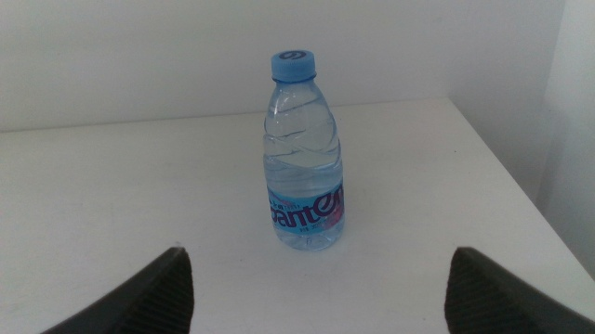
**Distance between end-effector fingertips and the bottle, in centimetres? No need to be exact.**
20

